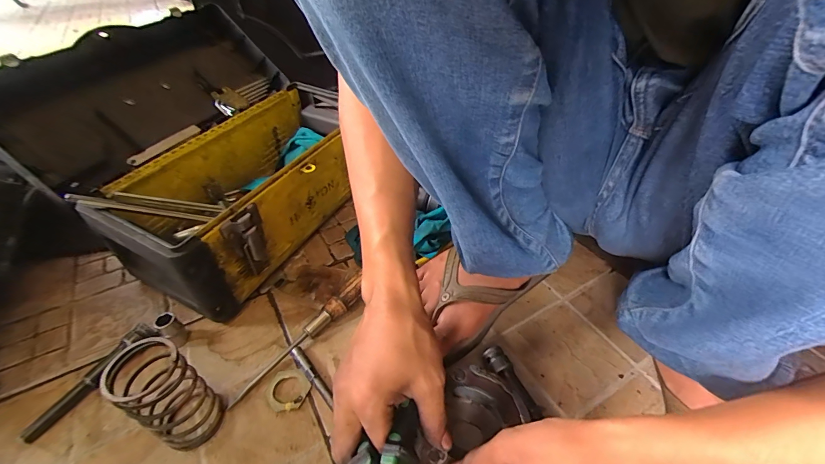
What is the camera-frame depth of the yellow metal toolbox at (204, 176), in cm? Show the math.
Opposite edges: (116, 256), (298, 93)
True size across the line of sight ≈ 34.7 cm
Apparent size = sqrt((298 - 116)^2 + (256 - 93)^2) = 244 px
Focal length ≈ 370 px
Distance from the camera = focal length * true size / apparent size = 370 * 34.7 / 244 = 52.6 cm
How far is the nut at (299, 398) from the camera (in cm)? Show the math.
Opposite edges: (266, 390), (310, 390)
True size across the line of sight ≈ 4.4 cm
Apparent size = 310 - 266 = 44 px
Distance from the camera = focal length * true size / apparent size = 370 * 4.4 / 44 = 37.0 cm
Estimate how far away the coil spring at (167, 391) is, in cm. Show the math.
Opposite edges: (120, 351), (208, 439)
True size across the line of sight ≈ 10.6 cm
Apparent size = sqrt((208 - 120)^2 + (439 - 351)^2) = 124 px
Distance from the camera = focal length * true size / apparent size = 370 * 10.6 / 124 = 31.6 cm
